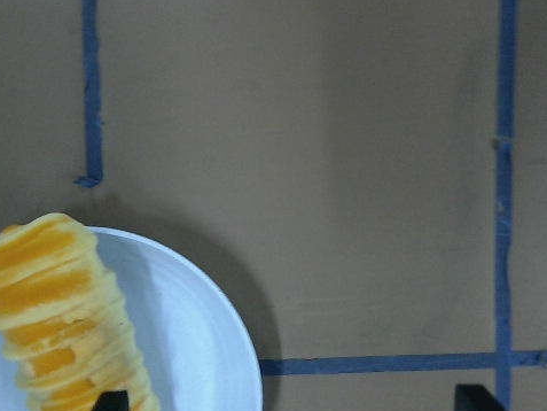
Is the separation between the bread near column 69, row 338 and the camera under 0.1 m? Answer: Nope.
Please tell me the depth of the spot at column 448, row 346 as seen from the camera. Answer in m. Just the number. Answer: 0.325
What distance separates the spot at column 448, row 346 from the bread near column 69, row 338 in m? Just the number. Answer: 0.218
